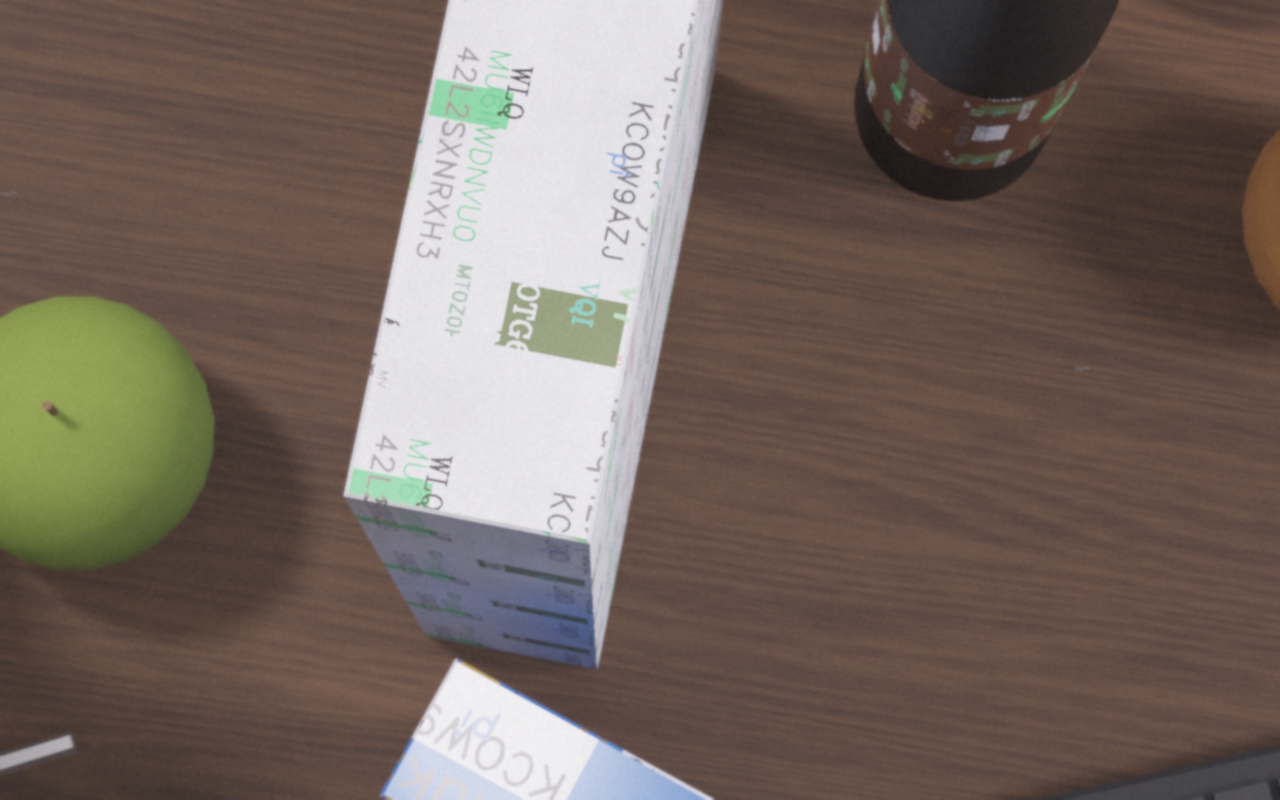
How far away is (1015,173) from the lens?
94.0 cm

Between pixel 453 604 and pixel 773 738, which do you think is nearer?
pixel 453 604

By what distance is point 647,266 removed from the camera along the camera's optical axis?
26.43 inches

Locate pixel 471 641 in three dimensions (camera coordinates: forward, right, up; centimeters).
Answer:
(91.9, -4.9, -7.0)

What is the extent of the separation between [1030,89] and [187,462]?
25.5cm

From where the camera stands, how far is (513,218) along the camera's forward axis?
65.4cm

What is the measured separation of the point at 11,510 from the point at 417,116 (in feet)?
0.583

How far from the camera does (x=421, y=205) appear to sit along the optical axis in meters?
0.655

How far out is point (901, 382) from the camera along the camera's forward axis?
0.944 m

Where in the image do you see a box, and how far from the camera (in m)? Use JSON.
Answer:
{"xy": [530, 313], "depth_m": 0.651}

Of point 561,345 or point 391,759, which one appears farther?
point 391,759

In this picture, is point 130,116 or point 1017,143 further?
point 130,116

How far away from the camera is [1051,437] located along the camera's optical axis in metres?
0.942

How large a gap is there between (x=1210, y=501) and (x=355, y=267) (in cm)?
26.4

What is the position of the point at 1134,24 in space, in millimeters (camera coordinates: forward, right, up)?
(964, 150, 114)

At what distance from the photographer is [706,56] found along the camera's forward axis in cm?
82.7

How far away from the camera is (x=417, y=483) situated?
64.5cm

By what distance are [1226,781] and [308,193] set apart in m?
0.321
